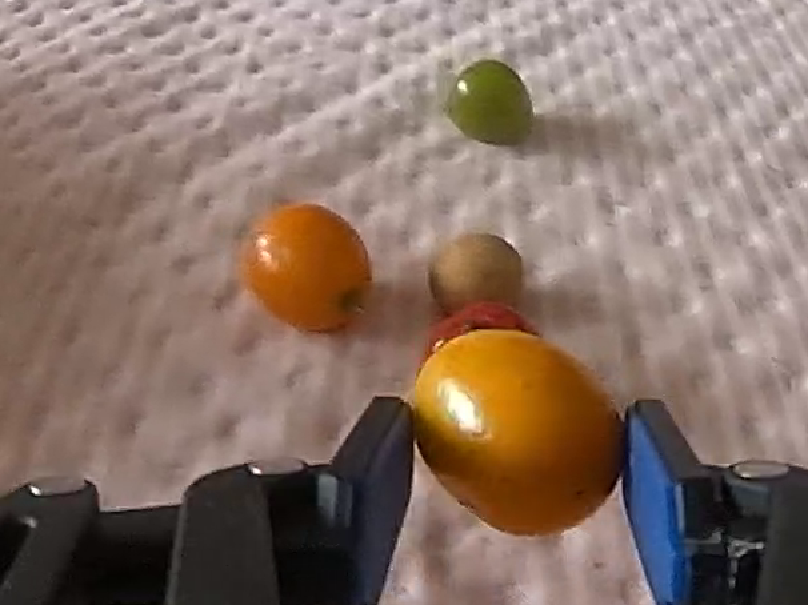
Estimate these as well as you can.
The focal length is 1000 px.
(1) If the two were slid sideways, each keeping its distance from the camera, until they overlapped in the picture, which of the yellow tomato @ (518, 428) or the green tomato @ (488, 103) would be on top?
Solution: the yellow tomato
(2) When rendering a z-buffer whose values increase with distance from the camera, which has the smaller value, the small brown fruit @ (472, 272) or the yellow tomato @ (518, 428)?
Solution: the yellow tomato
